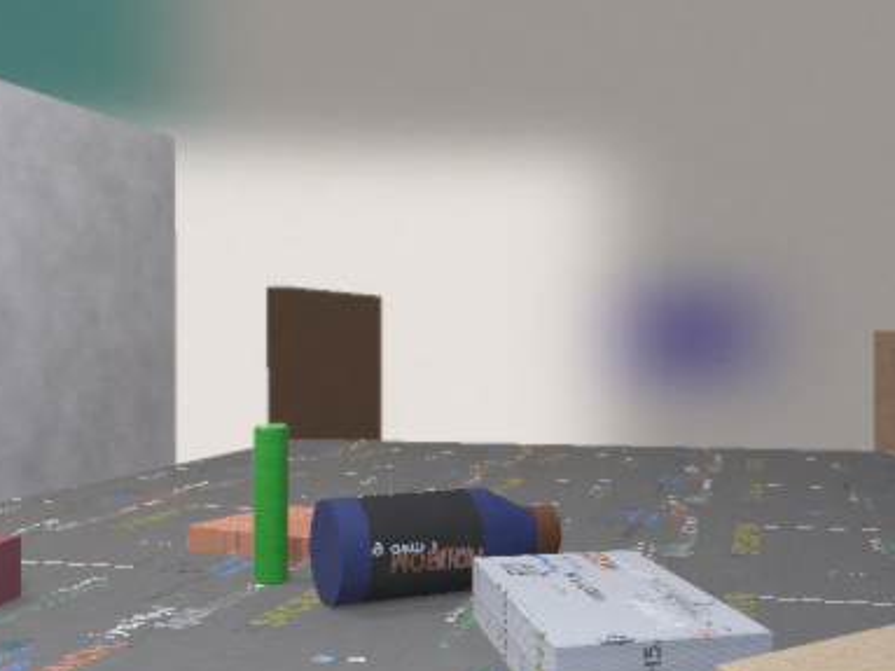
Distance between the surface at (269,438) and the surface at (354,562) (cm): 10.3
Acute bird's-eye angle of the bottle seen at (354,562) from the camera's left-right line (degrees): 23
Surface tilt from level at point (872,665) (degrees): 13
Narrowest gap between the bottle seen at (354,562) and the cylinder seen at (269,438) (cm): 3.3
